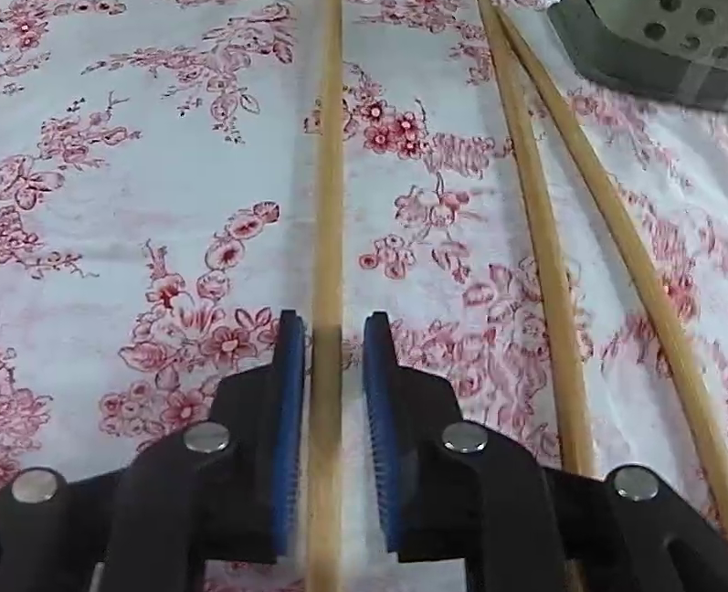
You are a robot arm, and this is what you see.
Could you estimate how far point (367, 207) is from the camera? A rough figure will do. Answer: Approximately 0.16 m.
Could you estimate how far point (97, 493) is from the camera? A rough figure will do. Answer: Approximately 0.07 m.
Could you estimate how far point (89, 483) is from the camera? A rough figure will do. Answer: Approximately 0.07 m.
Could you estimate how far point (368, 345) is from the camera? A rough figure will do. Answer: Approximately 0.12 m.
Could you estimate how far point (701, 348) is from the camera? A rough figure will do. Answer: Approximately 0.15 m.
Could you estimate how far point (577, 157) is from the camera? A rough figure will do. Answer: Approximately 0.18 m.
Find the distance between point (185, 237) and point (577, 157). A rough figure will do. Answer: Approximately 0.13 m.
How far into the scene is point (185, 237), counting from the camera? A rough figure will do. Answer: Approximately 0.14 m.
